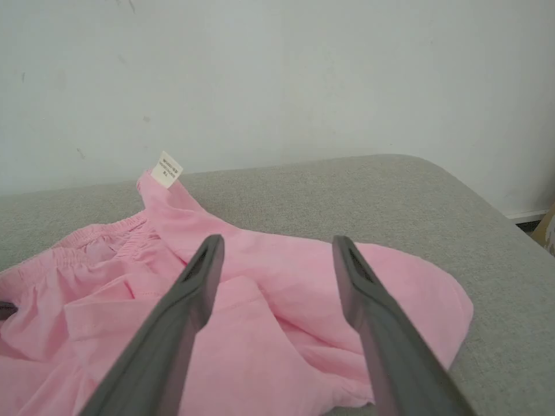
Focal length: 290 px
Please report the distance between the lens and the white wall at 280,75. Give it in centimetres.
44.7 centimetres
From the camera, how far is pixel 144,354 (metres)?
0.064 metres
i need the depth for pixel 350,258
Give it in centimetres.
9.4 centimetres
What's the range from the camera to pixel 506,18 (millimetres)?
432 millimetres
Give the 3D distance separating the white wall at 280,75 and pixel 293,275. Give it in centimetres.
35.6 centimetres
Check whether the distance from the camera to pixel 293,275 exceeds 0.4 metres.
nope
